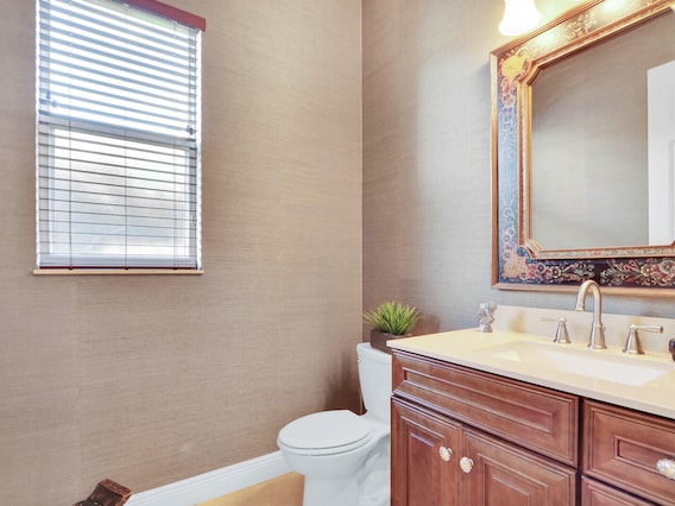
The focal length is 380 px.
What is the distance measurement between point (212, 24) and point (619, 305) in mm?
2056

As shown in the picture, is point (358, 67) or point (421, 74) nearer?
point (421, 74)

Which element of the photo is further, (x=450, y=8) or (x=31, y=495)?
(x=450, y=8)

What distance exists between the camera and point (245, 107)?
1.91 meters

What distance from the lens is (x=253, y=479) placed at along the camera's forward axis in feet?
6.24

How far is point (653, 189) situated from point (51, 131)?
2.13 metres

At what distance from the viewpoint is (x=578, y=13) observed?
4.21ft

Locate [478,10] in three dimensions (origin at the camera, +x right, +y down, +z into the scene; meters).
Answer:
(0.61, -1.05, 1.62)

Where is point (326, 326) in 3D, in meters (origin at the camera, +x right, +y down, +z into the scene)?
(-0.06, 0.41, 2.15)

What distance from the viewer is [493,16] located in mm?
1561

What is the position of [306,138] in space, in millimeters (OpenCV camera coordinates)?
(-170, -630, 2092)

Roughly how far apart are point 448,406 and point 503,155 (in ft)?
3.29

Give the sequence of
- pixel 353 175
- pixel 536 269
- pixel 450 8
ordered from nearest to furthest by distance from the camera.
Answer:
pixel 536 269 < pixel 450 8 < pixel 353 175

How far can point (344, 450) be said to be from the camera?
4.86ft

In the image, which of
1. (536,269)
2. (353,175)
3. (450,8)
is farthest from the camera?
(353,175)

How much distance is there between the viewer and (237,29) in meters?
1.89

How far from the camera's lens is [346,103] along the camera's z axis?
7.35 ft

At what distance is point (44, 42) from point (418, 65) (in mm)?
1604

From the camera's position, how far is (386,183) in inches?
83.1

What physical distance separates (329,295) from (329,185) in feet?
2.05

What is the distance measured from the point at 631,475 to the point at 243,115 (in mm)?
1928

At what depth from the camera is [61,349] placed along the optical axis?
1523 millimetres

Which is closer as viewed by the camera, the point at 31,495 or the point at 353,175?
the point at 31,495
